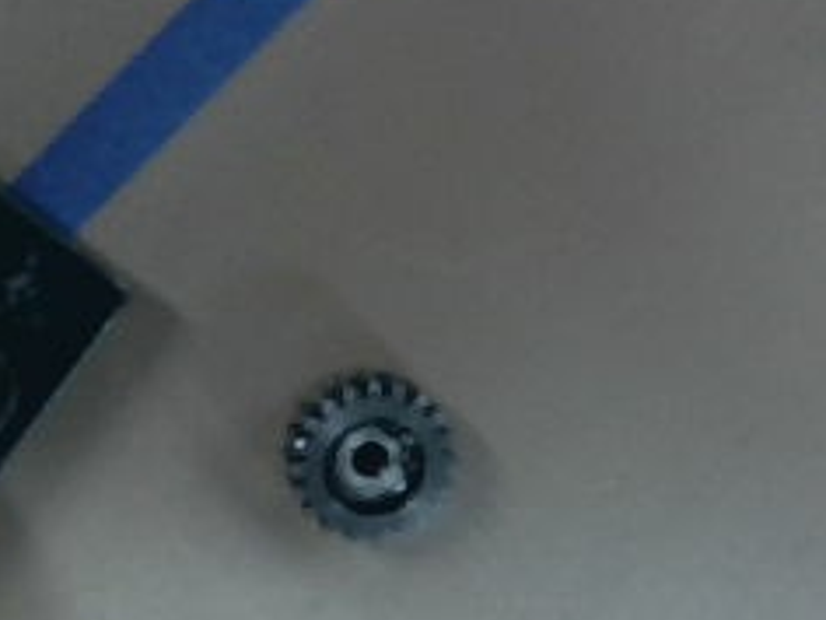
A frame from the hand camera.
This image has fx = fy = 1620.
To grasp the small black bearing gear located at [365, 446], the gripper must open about 0.022 meters.
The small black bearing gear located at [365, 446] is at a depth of 0.216 meters.
